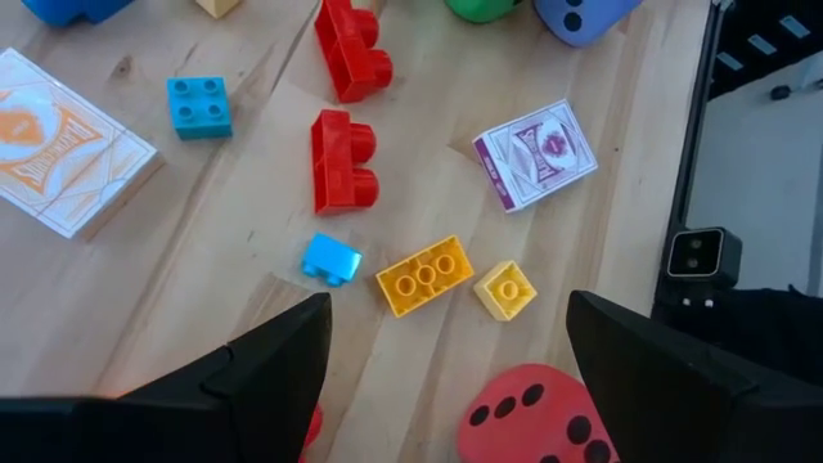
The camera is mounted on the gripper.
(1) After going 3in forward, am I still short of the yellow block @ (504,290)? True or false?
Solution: True.
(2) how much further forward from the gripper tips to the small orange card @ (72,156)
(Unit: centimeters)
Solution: 13.1cm.
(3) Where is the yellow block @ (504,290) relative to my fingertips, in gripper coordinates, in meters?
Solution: Right 0.056m; down 0.089m; forward 0.182m.
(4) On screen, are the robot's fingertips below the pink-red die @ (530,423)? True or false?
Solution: False.
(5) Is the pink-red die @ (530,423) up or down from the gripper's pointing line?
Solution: Down.
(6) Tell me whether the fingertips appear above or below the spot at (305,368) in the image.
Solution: Above.
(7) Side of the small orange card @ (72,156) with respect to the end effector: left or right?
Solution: Left.
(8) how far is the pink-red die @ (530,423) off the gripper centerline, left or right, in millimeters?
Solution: Right 57mm.
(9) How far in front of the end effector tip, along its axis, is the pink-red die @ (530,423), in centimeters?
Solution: 9.3cm.
